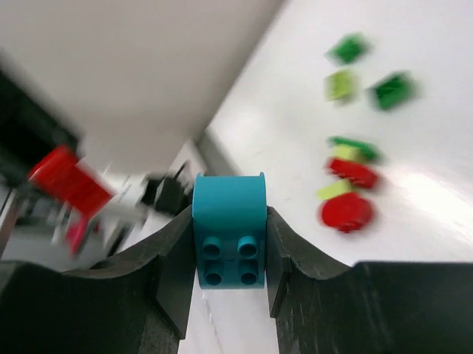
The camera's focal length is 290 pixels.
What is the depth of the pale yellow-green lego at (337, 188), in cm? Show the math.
Physical span ≈ 4.6 cm
Opposite edges: (318, 195), (351, 183)
Apparent span = √((351 − 318)² + (195 − 183)²) = 35 px
Distance from the camera = focal length × physical span ÷ apparent span = 290 × 4.6 ÷ 35 = 38.1 cm
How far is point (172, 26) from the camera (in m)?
0.705
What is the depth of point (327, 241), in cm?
39.9
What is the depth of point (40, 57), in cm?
63.7
